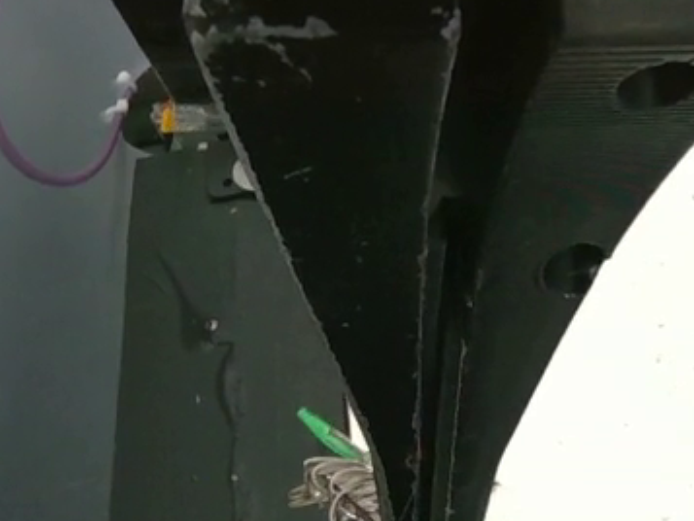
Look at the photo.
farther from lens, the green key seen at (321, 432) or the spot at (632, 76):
the green key seen at (321, 432)
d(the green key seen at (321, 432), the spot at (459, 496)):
28 centimetres
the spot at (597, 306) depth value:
40 centimetres
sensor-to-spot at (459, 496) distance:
12 centimetres
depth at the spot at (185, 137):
50 centimetres
